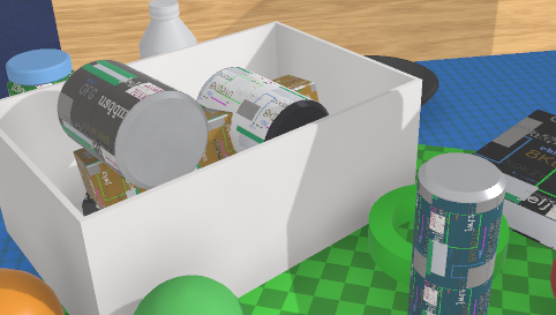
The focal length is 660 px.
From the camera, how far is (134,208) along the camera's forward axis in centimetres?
41.3

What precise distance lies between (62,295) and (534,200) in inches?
14.99

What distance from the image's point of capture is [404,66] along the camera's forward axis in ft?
2.64

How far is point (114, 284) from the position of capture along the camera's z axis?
1.400 ft

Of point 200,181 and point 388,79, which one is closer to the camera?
point 200,181

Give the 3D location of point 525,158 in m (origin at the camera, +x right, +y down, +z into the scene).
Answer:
(0.232, 0.001, 0.605)

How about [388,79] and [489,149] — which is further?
[489,149]

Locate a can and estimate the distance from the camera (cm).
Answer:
(133, 122), 45.2 cm

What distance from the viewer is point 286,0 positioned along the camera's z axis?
40.58 inches

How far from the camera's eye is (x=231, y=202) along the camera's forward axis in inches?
18.21

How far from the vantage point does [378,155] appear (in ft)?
1.80

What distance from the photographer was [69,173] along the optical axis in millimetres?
601

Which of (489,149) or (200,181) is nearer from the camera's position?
(200,181)

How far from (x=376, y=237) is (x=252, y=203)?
111 millimetres

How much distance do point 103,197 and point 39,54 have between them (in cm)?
18.9

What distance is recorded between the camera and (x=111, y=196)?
52.5cm

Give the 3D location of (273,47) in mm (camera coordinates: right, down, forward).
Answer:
(-4, -116, 691)

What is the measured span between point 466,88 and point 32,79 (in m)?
0.50
